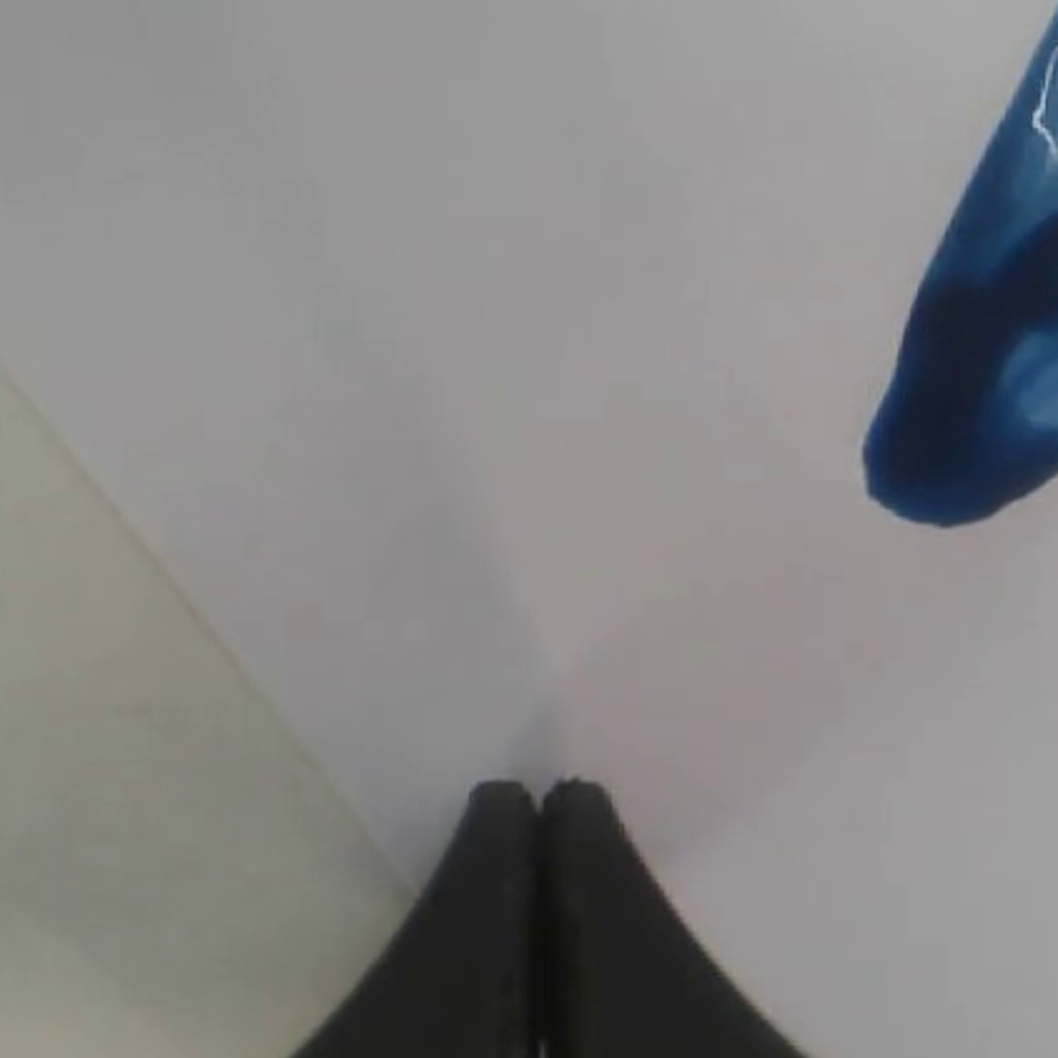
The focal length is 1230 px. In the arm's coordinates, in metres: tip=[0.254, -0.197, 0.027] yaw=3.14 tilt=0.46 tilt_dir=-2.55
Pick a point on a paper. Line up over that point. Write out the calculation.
Paper: at (477, 302)
Where the gripper would land: (500, 841)
Gap right in the picture ≈ -0.003 m
Gap up in the picture ≈ 0.056 m
Picture right, in the arm's axes = (cos(yaw), sin(yaw)) = (cos(3.14), sin(3.14)) = (-1.000, 0.002)
Picture up, in the arm's axes = (-sin(yaw), cos(yaw)) = (-0.002, -1.000)
Move = gap right × picture right + gap up × picture up = -0.003 × (-1.000, 0.002) + 0.056 × (-0.002, -1.000) = (0.003, -0.056) m
New position = tip + move = (0.254, -0.197) + (0.003, -0.056) = (0.257, -0.253) m
Length of the move = √(0.003² + (-0.056)²) = 0.056 m
Lined up to begin with (within 0.02 m)? 0.056 ≥ 0.02, so no
